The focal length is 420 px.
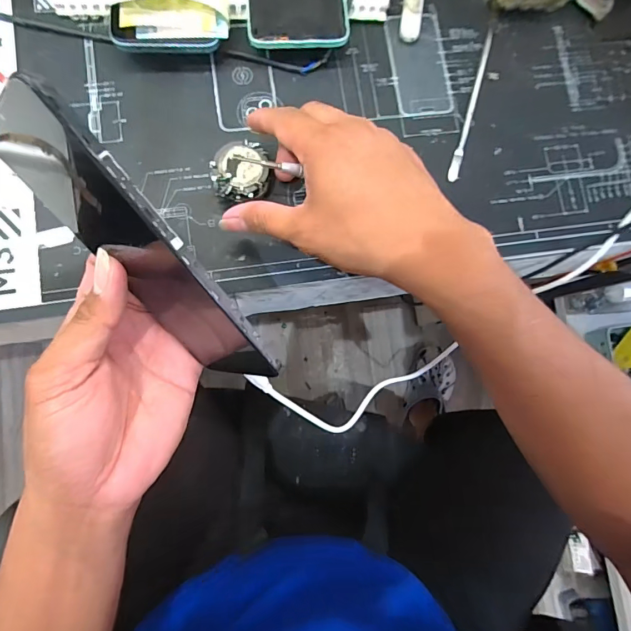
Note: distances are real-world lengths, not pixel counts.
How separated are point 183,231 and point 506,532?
530 millimetres

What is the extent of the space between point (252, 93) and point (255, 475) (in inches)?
15.89

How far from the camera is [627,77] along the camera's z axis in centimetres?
35.5

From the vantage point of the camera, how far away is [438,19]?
34.8cm

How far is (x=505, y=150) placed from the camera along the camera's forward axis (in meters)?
0.343

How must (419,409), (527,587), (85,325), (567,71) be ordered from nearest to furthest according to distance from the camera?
(85,325), (567,71), (527,587), (419,409)

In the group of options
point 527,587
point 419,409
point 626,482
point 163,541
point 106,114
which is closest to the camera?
point 626,482

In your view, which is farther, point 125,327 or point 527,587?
point 527,587

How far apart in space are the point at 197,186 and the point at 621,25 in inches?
15.31

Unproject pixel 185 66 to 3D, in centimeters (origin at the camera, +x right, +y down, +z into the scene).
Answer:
(-10.1, -19.4, 32.6)

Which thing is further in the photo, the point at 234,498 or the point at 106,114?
the point at 234,498

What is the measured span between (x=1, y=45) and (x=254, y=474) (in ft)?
1.516

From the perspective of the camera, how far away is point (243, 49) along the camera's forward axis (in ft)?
1.078

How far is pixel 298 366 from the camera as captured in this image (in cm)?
108.7

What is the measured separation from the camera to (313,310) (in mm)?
1123

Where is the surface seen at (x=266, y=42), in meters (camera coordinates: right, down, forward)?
(-0.036, -0.205, 0.313)

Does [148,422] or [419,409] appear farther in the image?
[419,409]

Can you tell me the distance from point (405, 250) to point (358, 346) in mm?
890

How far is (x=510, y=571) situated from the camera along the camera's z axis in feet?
1.631

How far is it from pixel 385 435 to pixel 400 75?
1.508ft

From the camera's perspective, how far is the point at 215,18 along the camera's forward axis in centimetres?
30.1

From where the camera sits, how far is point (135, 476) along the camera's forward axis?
22.7 centimetres

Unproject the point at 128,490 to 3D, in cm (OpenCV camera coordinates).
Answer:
(-10.1, 9.5, 22.6)
